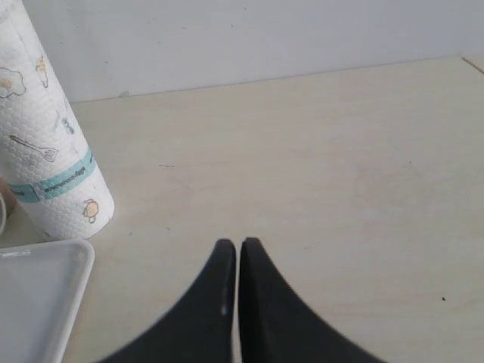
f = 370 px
Prompt: how much the gripper must go left-right, up-down and front-back for touching the white tray located at [44, 276]? Use a full sentence.
Response: The gripper-frame move from the fingertips to the white tray located at [44, 276] is 0.186 metres left, 0.154 metres down and 0.203 metres forward.

Prompt: How far apart are the fingertips and the paper towel roll located at [49, 169]? Use a full sentence.
Response: Right now, the paper towel roll located at [49, 169] is 0.283 metres from the gripper tips.

